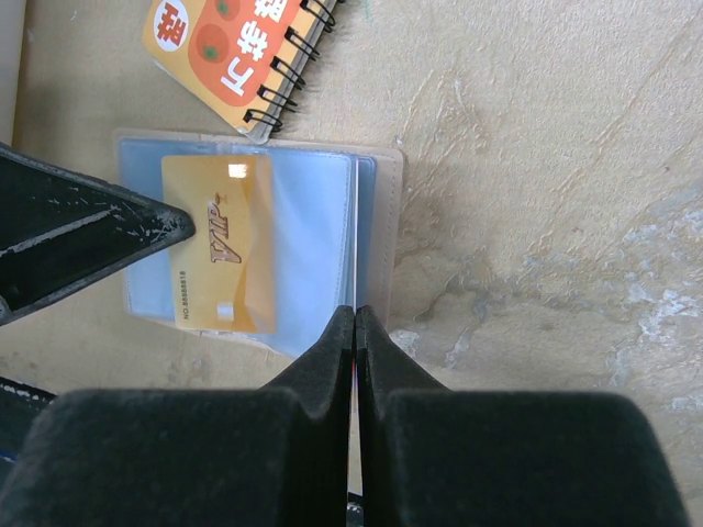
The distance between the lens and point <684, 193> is 14.4 cm.
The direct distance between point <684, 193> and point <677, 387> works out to 7.1 cm.
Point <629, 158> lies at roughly 14.8 cm from the camera.
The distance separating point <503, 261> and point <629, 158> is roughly 5.6 cm.
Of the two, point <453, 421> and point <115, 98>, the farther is point <115, 98>.
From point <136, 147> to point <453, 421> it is 22.7 cm.
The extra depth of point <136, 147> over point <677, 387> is 5.5 cm.
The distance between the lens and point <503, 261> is 17.1 cm.
